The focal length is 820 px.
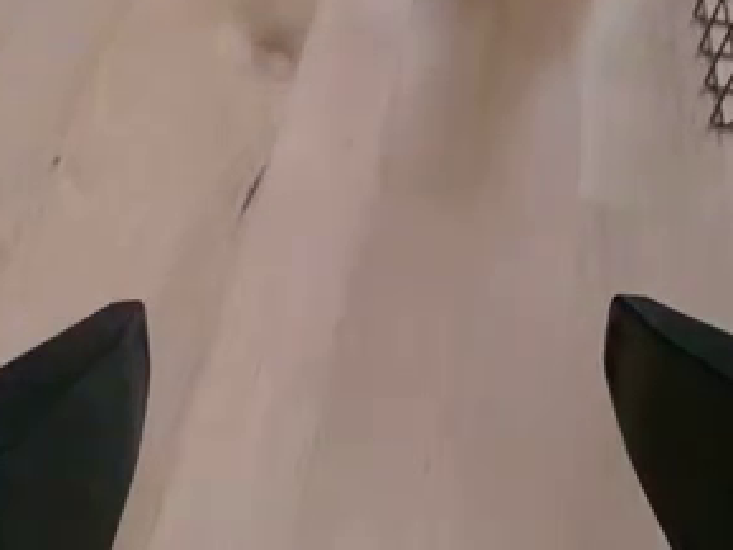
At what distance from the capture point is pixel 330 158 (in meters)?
0.377

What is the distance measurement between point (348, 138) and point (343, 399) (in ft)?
0.422

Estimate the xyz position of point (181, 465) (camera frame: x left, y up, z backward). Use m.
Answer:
(0.068, -0.068, -0.299)

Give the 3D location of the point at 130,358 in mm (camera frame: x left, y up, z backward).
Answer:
(29, -10, -98)

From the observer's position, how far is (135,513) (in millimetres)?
288

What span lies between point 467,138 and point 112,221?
17.0 cm

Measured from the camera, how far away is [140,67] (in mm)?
387

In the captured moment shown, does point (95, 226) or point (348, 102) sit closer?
point (95, 226)

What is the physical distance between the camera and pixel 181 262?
338 millimetres

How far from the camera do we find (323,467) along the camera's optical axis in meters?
0.307

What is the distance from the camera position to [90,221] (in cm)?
34.1

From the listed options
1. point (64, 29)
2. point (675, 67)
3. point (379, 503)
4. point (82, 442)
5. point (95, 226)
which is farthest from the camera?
point (675, 67)

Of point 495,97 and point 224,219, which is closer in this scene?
point 224,219

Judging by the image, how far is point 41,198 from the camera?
1.125ft

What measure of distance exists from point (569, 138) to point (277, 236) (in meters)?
0.154

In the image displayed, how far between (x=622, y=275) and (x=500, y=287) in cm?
5.6

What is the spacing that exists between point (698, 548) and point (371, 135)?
1.024 feet

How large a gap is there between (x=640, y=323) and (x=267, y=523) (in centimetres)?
22.0

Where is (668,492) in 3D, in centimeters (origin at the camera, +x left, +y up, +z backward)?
(-3.3, -2.4, -9.7)

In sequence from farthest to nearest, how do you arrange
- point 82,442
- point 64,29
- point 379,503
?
point 64,29, point 379,503, point 82,442

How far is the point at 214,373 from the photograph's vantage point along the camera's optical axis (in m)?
0.317

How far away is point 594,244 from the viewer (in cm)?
37.4
